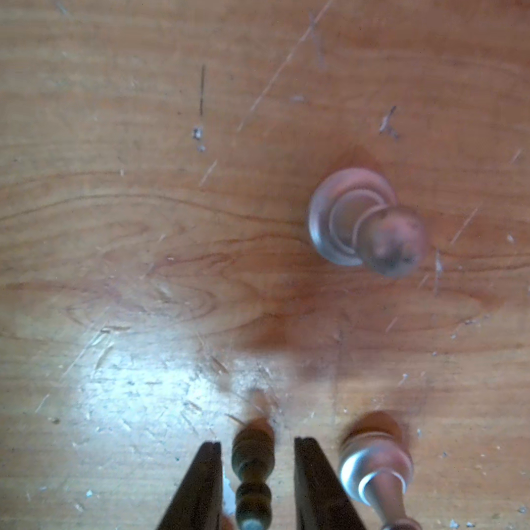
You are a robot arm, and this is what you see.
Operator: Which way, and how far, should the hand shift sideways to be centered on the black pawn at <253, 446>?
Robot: About 0.2 cm left, I think.
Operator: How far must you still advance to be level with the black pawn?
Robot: 1.4 cm in the pointing direction.
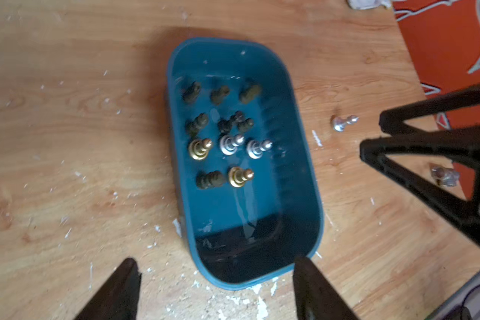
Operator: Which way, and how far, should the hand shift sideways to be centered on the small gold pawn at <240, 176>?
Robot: About 3.5 cm right, I think.
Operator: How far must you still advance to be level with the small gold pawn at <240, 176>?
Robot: 19.4 cm in the pointing direction.
